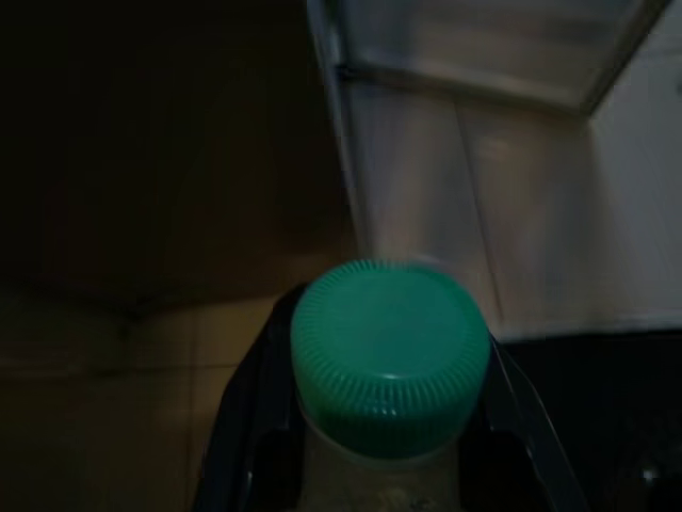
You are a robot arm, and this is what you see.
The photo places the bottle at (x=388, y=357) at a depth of 63 millimetres.
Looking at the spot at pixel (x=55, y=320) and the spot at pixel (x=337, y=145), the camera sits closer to the spot at pixel (x=337, y=145).
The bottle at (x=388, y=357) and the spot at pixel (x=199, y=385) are 869 millimetres apart.
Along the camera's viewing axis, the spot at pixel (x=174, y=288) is 784 millimetres out.
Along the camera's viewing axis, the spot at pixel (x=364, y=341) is 65 millimetres out.
